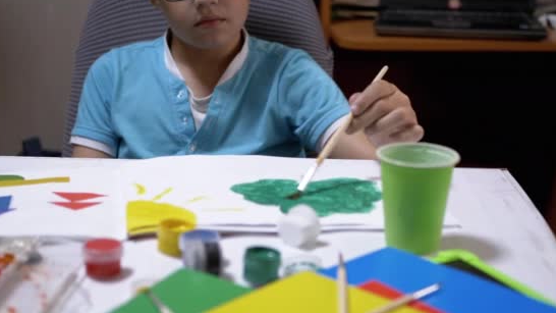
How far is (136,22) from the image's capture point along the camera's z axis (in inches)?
53.9

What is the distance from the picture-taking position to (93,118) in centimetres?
120

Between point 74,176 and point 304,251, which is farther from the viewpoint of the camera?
point 74,176

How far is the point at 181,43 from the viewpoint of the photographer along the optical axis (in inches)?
48.1

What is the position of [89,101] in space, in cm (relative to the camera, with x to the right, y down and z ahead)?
(-34, -10, 122)

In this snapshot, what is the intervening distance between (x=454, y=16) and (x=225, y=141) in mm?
842

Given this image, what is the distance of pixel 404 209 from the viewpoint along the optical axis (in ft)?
2.08

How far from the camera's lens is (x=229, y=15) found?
1101mm

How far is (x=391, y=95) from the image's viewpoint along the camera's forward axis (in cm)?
89

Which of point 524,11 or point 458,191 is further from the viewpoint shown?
point 524,11

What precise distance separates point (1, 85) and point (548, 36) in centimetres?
155

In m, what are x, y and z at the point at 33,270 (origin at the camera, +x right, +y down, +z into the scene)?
(-0.22, 0.10, 0.59)

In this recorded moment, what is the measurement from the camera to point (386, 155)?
0.66 meters

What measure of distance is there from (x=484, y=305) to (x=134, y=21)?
1033 mm

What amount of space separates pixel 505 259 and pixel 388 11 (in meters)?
1.20

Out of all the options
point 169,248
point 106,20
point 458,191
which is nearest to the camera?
point 169,248

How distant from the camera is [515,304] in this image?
1.75ft

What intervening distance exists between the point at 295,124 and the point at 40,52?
1.13m

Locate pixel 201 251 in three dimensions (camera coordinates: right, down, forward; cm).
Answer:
(-7, 8, 59)

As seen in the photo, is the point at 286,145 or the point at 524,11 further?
the point at 524,11

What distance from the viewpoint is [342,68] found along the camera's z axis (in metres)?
1.99

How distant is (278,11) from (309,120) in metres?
0.32

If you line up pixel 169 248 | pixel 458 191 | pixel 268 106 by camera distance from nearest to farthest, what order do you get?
1. pixel 169 248
2. pixel 458 191
3. pixel 268 106
